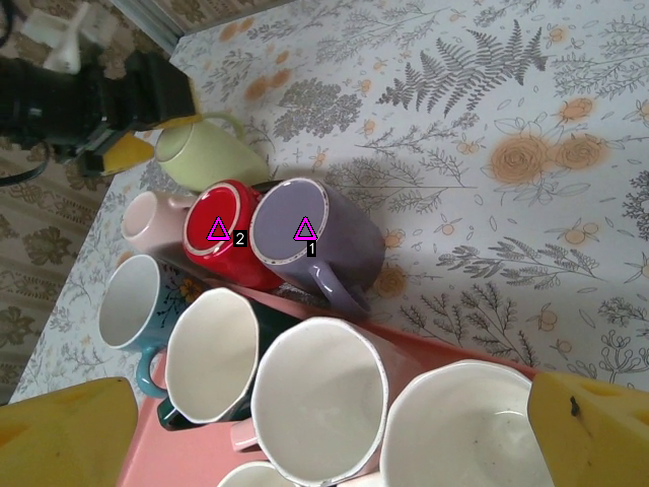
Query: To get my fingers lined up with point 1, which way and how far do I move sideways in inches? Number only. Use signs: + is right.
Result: -0.6
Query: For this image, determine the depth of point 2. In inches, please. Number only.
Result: 13.5
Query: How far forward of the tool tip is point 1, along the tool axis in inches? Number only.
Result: 7.7
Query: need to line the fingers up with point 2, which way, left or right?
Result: left
